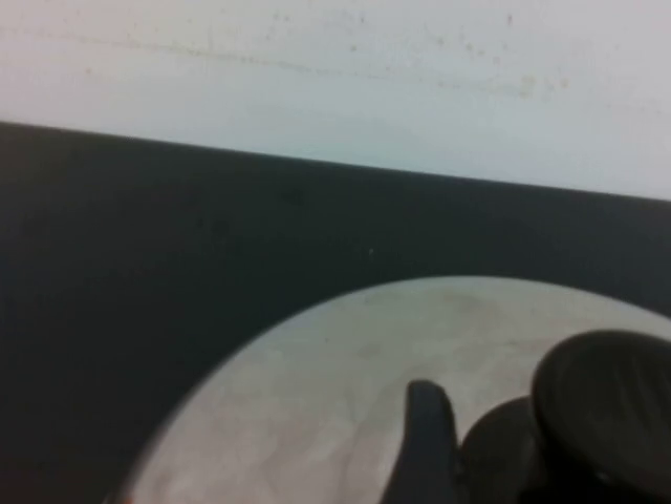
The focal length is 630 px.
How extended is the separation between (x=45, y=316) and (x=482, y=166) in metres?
0.231

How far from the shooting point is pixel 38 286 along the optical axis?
0.242 m

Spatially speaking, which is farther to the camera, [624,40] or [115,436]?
[624,40]

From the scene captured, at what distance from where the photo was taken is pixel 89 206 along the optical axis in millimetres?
289

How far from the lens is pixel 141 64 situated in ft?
1.133

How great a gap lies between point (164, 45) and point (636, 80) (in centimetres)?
23.8

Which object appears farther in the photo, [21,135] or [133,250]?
[21,135]

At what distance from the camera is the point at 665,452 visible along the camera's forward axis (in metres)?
0.097

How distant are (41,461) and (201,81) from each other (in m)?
0.226

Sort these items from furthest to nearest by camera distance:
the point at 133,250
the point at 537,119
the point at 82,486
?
1. the point at 537,119
2. the point at 133,250
3. the point at 82,486

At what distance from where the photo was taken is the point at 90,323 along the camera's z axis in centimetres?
22.7

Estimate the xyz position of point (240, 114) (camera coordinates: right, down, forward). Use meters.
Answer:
(-0.051, -0.083, 0.352)

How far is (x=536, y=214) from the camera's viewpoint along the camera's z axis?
31.9 centimetres

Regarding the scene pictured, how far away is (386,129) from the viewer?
34.3 centimetres

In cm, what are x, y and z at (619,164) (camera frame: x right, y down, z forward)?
(15.1, -5.3, 33.8)

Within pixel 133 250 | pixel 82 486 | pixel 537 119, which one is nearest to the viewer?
pixel 82 486

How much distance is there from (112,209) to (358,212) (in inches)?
4.44

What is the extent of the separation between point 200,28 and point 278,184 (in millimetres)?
89

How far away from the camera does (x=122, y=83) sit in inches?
13.91

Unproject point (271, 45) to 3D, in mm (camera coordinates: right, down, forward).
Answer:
(-32, -112, 326)

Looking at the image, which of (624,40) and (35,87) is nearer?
(624,40)

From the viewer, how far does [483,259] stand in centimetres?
28.1

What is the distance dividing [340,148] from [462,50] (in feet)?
0.270
